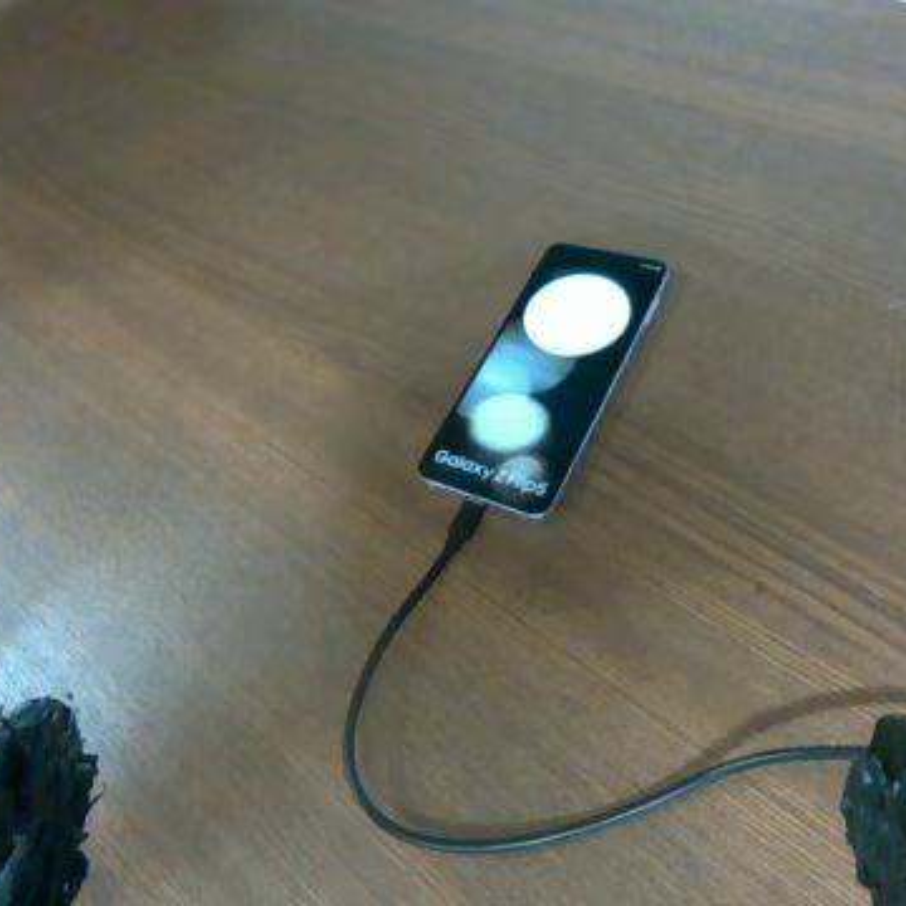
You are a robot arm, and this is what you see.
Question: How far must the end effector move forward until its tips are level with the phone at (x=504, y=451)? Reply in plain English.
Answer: About 28.6 centimetres.

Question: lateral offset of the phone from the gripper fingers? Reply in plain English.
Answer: That's 1.0 centimetres right.

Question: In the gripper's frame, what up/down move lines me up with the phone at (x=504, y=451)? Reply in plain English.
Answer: Move the gripper 9.3 centimetres down.

